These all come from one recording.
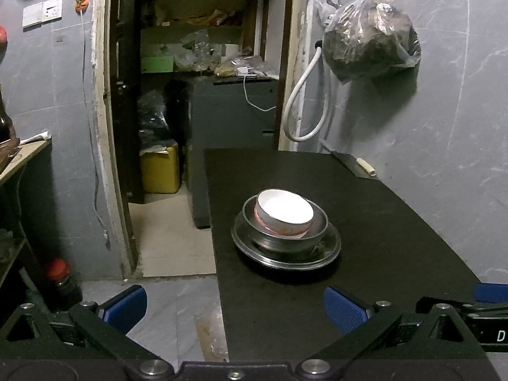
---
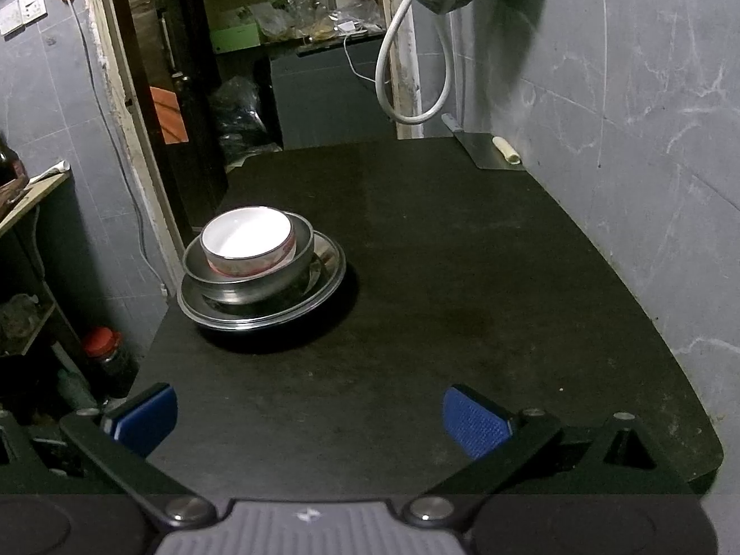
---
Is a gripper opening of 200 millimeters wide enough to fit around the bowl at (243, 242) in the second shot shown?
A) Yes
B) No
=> A
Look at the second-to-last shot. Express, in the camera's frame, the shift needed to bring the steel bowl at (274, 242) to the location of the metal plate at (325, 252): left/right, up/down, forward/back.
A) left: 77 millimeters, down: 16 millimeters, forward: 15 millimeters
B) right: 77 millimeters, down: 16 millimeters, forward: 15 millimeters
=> B
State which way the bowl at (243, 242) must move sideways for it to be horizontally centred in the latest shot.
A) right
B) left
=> A
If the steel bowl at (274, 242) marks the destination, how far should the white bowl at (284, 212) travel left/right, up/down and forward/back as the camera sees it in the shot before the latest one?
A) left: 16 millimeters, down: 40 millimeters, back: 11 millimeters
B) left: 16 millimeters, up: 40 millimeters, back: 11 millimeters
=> A
